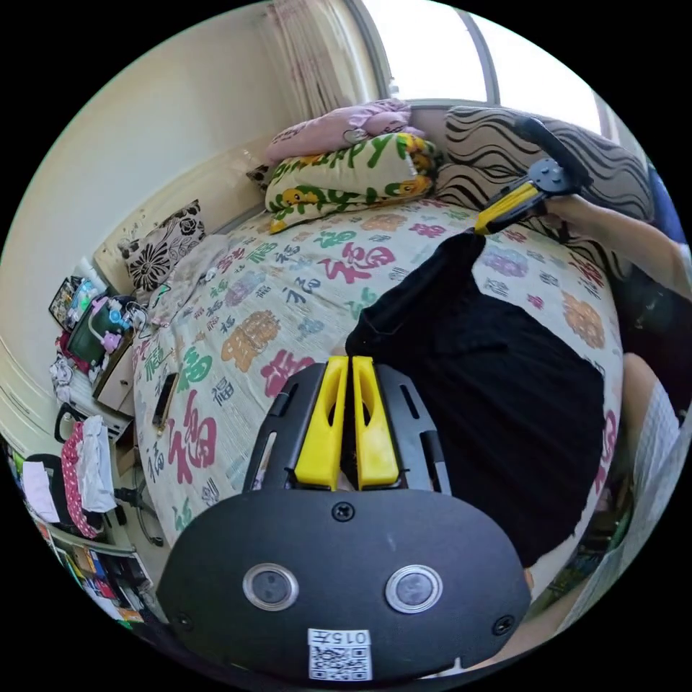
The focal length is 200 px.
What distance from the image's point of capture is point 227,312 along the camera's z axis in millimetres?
582

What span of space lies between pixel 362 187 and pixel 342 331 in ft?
2.359

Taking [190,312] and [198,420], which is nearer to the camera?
[198,420]

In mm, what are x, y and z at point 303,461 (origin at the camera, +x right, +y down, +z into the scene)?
(-16, 38, 64)

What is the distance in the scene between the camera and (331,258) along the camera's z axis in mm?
583

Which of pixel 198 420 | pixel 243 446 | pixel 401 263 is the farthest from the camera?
pixel 401 263

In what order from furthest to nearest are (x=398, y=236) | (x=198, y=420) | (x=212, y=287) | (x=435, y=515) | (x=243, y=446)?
(x=212, y=287), (x=398, y=236), (x=198, y=420), (x=243, y=446), (x=435, y=515)

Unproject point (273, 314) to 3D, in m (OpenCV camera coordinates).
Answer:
(-0.197, -0.100, 0.506)

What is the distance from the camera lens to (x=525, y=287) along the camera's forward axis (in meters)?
0.378

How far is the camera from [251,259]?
741 mm

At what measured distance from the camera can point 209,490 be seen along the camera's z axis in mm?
292

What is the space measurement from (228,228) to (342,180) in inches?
38.25

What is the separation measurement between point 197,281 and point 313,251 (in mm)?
609

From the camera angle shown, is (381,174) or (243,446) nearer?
(243,446)

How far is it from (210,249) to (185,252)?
240mm

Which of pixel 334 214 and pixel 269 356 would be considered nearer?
pixel 269 356

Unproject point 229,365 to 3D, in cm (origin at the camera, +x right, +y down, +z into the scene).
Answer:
(-29.5, 3.3, 45.3)

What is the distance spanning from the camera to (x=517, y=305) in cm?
35.6

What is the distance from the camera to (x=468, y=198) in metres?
0.635

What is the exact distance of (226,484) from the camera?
29.3 cm

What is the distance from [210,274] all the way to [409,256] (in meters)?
0.858

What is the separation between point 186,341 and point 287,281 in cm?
41.5

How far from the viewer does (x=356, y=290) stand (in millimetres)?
473
